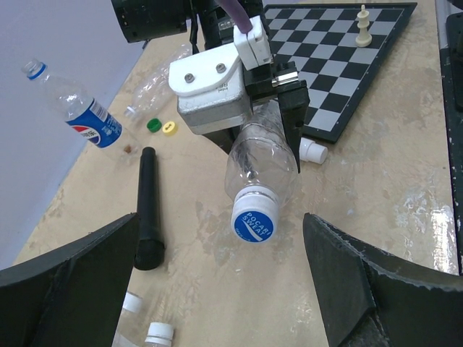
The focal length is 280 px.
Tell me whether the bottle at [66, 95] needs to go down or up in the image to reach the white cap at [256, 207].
Down.
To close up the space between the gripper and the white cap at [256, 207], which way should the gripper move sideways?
Right.
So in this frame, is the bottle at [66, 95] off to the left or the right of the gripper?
Left.
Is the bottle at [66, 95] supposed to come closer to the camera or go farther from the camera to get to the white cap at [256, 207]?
Closer.
